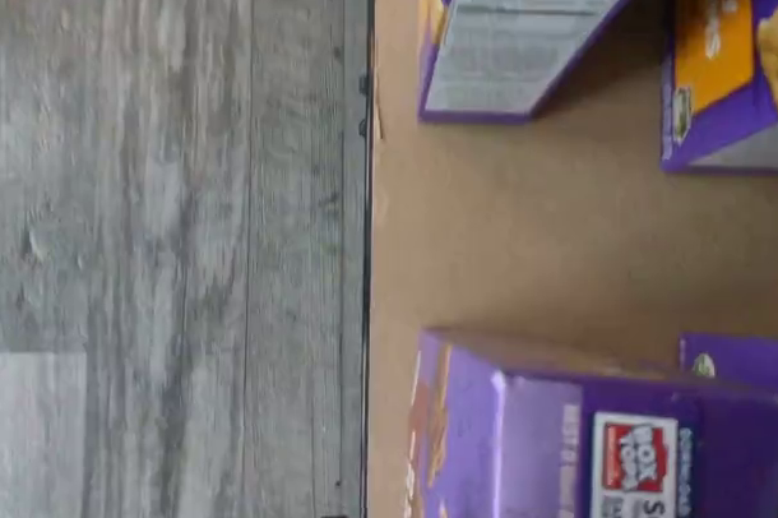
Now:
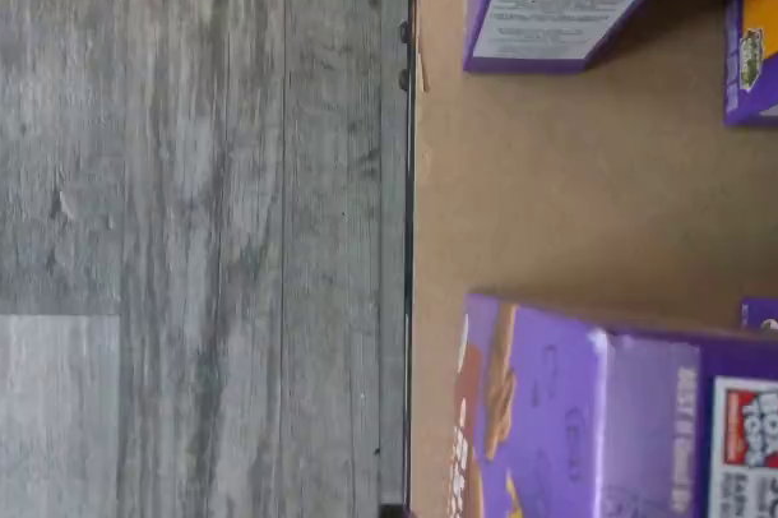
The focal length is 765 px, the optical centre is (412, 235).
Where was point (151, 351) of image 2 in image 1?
[117, 387]
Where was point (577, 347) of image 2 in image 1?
[484, 386]
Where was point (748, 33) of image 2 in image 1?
[679, 89]
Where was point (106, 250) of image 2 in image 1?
[75, 289]
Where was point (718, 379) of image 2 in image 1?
[598, 414]
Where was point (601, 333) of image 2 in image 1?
[499, 375]
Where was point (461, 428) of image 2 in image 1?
[410, 458]
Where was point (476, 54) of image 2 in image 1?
[428, 107]
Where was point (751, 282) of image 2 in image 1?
[687, 319]
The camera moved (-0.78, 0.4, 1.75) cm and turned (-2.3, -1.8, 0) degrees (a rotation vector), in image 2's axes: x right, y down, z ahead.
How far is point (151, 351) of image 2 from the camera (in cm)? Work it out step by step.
Match in image 1: (117, 387)
Lens distortion: small
Without the rotation = (117, 387) rotated by (2.3, 1.8, 0) degrees = (146, 354)
Shift in x = 146 - 151 = -5 px, too small to triangulate
Depth ~ 36.6 cm
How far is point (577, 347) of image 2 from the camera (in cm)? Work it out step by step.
Match in image 1: (484, 386)
Lens distortion: small
Without the rotation = (484, 386) rotated by (2.3, 1.8, 0) degrees = (508, 355)
Shift in x = 508 - 577 = -69 px
Pixels from centre = 508 - 412 = 96 px
Depth = (focal length * move right - pixels from centre * move ahead) / shift = (765 * (-0.78) - 96 * 1.75) / (-69) = (-596.7 - 168) / (-69) = -764.7 / (-69) = 11.1 cm
